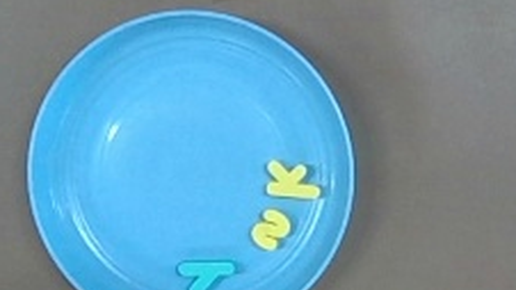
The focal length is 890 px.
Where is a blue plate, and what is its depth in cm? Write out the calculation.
Location: (188, 172)
Endpoints: (77, 289), (306, 60)
Span in pixels = √((306 - 77)² + (289 - 60)²) = 324 px
True span ≈ 19.9 cm
Distance = focal length × true span / span in pixels = 890 × 19.9 / 324 = 54.7 cm
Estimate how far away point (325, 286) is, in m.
0.569
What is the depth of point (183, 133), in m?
0.551
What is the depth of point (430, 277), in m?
0.568
